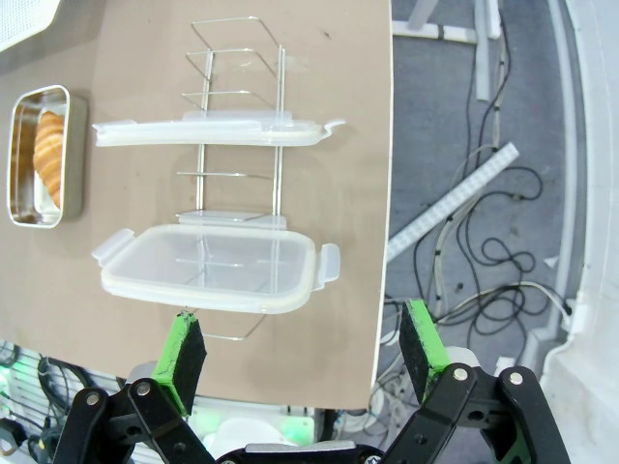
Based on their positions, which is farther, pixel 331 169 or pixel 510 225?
pixel 510 225

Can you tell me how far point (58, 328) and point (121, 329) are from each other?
0.14 meters

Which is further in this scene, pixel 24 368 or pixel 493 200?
pixel 493 200

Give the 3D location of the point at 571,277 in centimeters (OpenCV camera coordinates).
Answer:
(109.3, 15.9, 118.3)

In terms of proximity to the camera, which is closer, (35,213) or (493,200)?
(35,213)

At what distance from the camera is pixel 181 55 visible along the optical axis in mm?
372

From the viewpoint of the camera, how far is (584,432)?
0.84 meters

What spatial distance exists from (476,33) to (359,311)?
1292mm

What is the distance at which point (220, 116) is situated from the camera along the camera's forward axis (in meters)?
0.38

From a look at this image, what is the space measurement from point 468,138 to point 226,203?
1101mm

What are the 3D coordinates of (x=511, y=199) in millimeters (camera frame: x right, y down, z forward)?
(778, -156, 1204)

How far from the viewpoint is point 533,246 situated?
1222 mm

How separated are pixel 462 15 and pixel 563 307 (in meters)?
1.26

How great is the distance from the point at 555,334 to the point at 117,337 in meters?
1.61

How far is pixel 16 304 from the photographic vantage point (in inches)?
17.85

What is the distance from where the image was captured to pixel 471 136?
118.4cm

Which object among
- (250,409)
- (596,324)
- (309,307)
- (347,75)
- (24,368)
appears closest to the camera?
(347,75)

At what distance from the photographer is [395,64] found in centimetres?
117.1

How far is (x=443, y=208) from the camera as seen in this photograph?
1.22 meters

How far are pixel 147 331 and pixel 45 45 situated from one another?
1.565ft

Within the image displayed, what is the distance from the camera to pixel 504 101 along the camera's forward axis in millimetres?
1148

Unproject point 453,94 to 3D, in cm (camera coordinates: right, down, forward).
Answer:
(53.6, -54.3, 116.5)

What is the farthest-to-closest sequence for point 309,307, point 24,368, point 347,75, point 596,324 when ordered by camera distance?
point 596,324, point 24,368, point 309,307, point 347,75
